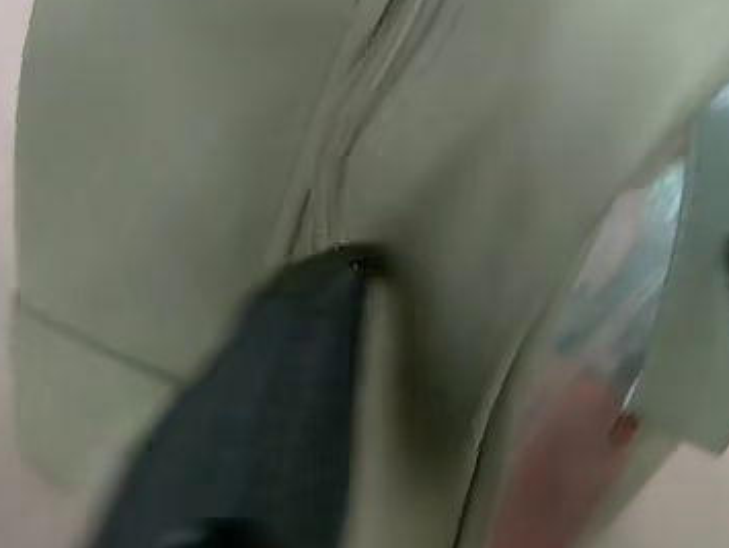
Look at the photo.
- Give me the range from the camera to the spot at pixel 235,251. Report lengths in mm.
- 115 mm
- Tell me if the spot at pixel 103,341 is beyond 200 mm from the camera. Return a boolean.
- false
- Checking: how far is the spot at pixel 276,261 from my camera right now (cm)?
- 11.2 cm
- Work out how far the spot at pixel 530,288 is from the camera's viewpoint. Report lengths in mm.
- 89 mm
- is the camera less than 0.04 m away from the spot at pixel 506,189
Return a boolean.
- false
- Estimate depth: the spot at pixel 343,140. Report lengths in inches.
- 4.0 in
